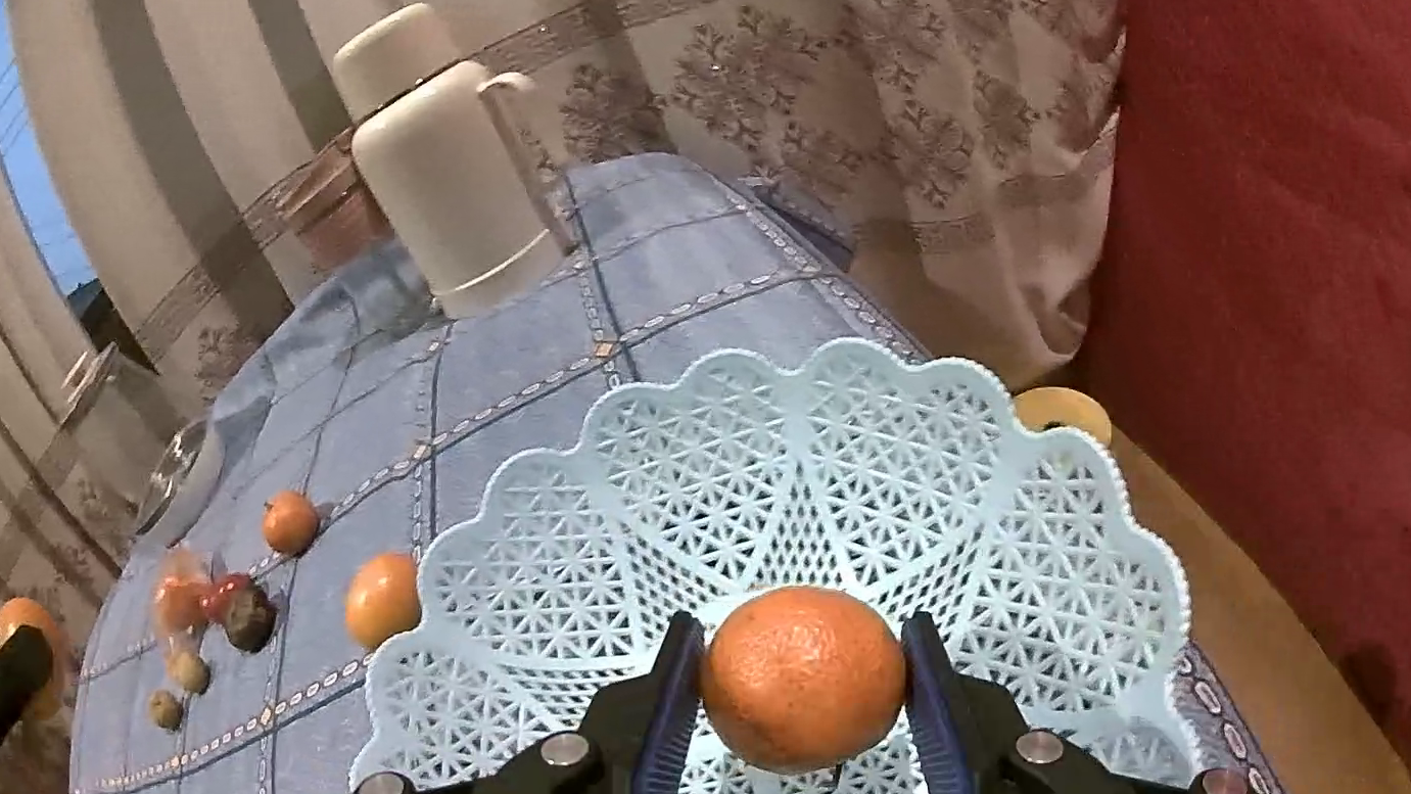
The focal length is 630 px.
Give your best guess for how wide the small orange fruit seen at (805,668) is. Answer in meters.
0.037 meters
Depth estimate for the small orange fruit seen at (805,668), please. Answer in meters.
0.102 meters
